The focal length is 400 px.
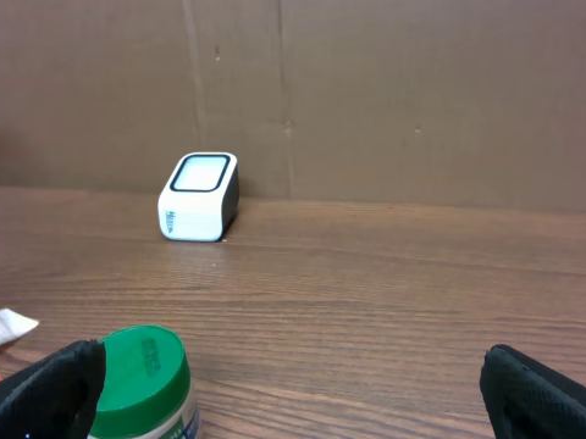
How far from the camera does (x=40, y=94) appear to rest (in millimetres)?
696

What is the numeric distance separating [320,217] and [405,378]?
0.995 ft

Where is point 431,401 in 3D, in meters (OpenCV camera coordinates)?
(0.103, 0.135, 0.292)

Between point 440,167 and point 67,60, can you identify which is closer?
point 440,167

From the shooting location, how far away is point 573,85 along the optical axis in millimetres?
489

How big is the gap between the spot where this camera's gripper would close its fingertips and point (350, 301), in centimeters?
31.6

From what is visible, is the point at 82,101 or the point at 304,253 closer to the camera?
the point at 304,253

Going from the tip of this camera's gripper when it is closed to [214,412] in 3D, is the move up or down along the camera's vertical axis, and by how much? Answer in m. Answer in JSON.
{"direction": "down", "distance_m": 0.109}

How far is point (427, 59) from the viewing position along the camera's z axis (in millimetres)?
518

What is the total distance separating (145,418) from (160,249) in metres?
0.33

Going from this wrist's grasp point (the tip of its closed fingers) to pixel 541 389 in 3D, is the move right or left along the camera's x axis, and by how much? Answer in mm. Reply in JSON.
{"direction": "right", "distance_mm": 46}

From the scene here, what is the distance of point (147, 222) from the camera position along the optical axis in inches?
23.42

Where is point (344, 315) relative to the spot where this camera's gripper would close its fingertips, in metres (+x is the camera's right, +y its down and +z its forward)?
(0.050, 0.058, 0.290)

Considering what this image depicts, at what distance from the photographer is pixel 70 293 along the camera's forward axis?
440 millimetres

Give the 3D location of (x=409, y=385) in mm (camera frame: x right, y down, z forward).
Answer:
(90, 129, 305)

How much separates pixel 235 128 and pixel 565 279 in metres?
0.48

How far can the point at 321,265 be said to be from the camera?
0.47m

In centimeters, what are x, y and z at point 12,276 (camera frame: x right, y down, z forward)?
(-34.0, 6.9, 47.8)

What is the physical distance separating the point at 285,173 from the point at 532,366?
1.880ft

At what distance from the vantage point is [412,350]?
0.34 m

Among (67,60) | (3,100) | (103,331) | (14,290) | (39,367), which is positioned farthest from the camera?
(3,100)

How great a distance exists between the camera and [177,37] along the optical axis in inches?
23.16

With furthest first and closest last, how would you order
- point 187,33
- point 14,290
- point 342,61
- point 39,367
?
point 187,33 > point 342,61 > point 14,290 > point 39,367

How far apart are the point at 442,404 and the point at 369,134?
1.277 feet

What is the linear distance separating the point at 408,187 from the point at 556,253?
211 mm

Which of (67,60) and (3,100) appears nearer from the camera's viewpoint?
(67,60)

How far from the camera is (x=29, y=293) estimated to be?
17.47 inches
